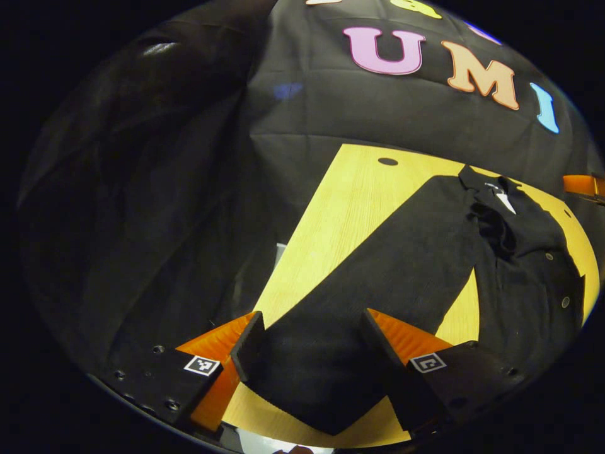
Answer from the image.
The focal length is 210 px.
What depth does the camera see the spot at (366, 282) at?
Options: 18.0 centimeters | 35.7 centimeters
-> 18.0 centimeters
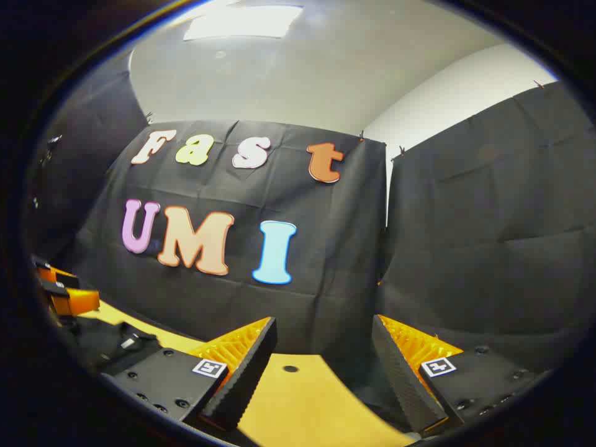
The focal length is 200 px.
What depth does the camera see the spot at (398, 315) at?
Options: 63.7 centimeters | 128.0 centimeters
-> 63.7 centimeters
